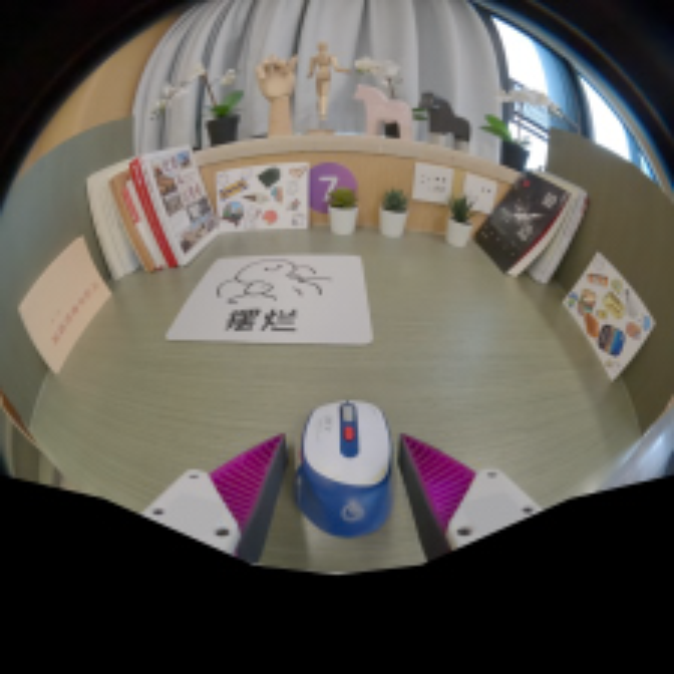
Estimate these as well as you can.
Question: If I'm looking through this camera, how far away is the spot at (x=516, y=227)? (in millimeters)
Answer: About 422 mm from the camera.

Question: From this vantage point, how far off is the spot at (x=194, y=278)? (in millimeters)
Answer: The depth is 389 mm.

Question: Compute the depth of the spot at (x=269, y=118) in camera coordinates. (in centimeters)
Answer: About 42 cm from the camera.

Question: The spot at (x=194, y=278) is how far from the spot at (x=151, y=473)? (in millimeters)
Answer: 324 mm

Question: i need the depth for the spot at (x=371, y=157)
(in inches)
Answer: Roughly 17 in.

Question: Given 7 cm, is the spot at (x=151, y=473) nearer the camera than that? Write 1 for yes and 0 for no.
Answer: 0

